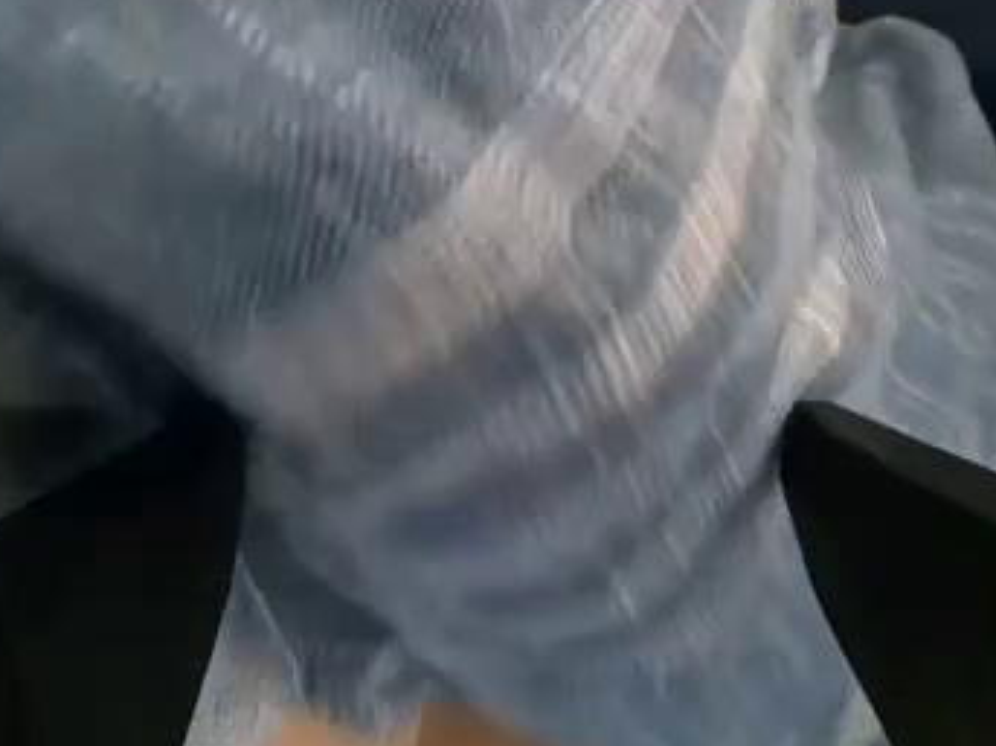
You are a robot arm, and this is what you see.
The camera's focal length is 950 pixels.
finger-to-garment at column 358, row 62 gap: 5.3cm
